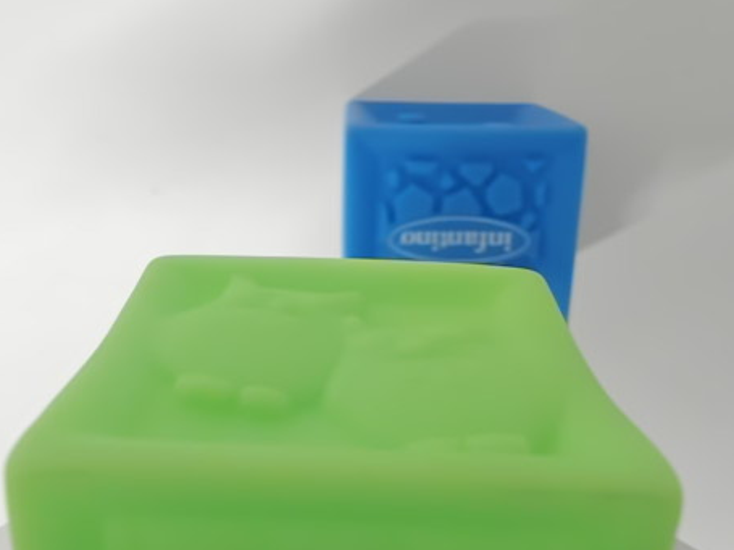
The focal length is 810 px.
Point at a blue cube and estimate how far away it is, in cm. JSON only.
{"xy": [449, 183], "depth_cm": 18.4}
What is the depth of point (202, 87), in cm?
22.7
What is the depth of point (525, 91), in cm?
22.7
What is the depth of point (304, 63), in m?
0.225
